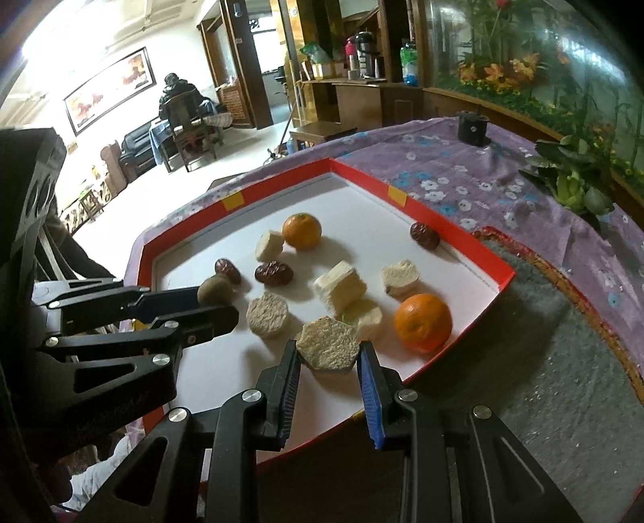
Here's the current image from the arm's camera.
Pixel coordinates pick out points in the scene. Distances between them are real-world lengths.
| point x=236, y=132 ↔ point x=427, y=392 distance | 412.3 cm |
| farther item, point x=427, y=392 vs point x=271, y=115 | Point x=271, y=115 |
| 3D distance between point x=448, y=146 and point x=196, y=118 | 297.5 cm |
| closest to lens, point x=399, y=435 or point x=236, y=132 | Point x=399, y=435 |
